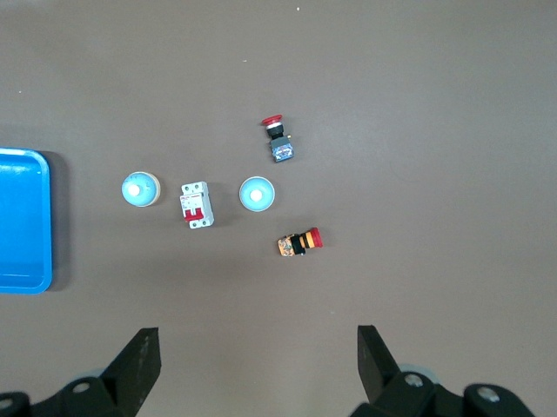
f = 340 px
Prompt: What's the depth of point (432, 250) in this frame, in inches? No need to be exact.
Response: About 25 in

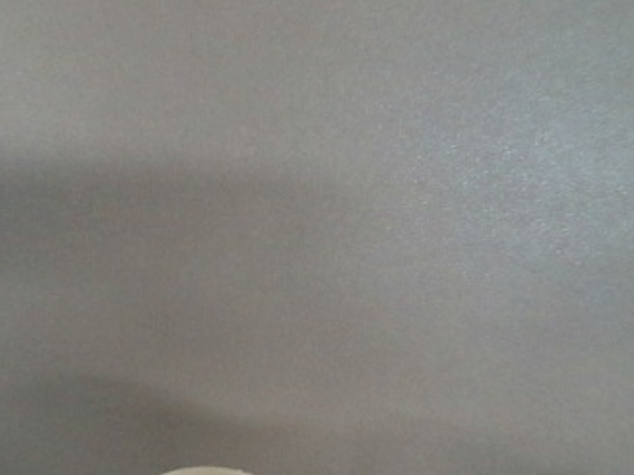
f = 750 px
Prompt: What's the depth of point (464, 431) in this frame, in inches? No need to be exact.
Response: About 9 in

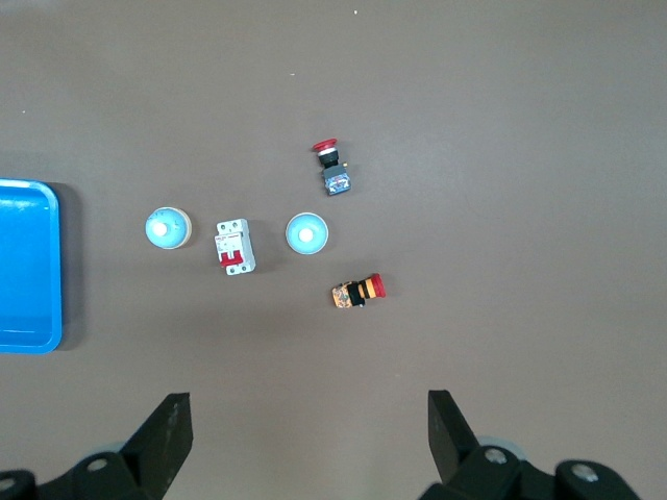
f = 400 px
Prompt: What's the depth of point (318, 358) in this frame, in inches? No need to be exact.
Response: About 26 in

